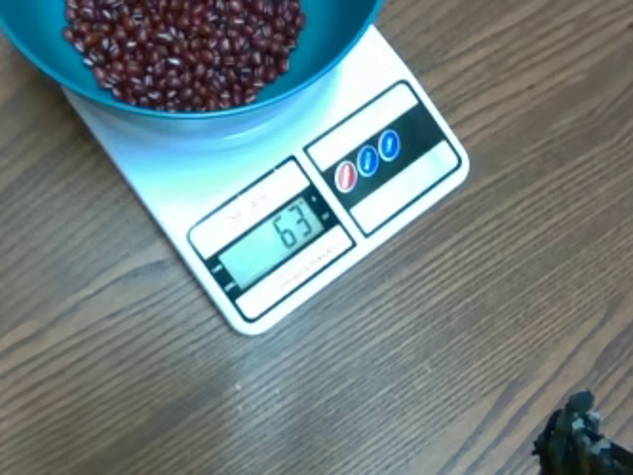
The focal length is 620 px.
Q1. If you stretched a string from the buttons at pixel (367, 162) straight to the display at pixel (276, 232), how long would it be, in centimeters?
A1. Just about 6.0 cm.

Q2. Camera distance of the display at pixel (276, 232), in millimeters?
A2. 304 mm from the camera.

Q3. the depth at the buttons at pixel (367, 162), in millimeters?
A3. Roughly 318 mm.

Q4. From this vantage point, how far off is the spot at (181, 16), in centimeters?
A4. Roughly 28.3 cm from the viewpoint.

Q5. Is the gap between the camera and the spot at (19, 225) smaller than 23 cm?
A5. No

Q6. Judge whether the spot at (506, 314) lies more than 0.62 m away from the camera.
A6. No

